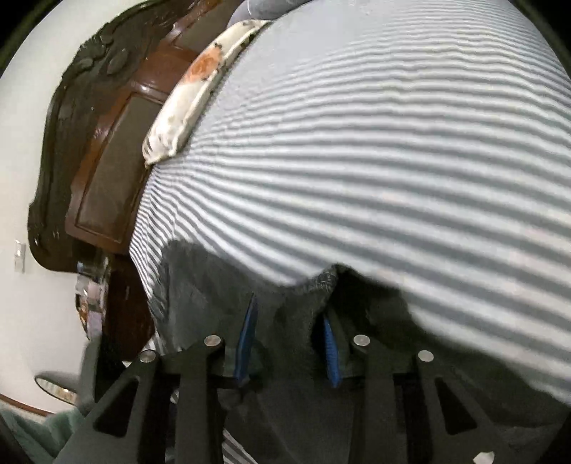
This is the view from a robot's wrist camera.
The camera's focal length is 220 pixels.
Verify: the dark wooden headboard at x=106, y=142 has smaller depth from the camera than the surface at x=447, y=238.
Nope.
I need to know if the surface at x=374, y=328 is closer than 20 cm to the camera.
Yep.
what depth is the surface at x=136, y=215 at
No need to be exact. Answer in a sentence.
It's about 80 cm away.
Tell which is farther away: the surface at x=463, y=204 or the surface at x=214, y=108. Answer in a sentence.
My answer is the surface at x=214, y=108.
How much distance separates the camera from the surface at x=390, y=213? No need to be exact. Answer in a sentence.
That's 13 cm.
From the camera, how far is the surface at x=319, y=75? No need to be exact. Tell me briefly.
22 cm.
